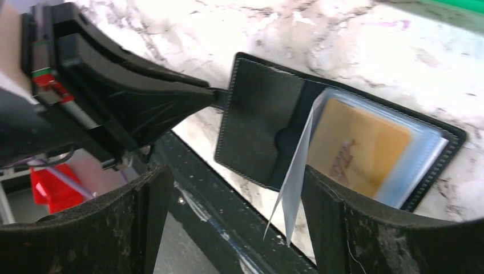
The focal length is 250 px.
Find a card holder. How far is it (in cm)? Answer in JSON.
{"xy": [274, 91], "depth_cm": 18.6}
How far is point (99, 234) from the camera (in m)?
0.075
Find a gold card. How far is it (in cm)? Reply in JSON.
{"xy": [358, 144], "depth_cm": 16.6}
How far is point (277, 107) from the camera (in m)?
0.188
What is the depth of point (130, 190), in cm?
10.0
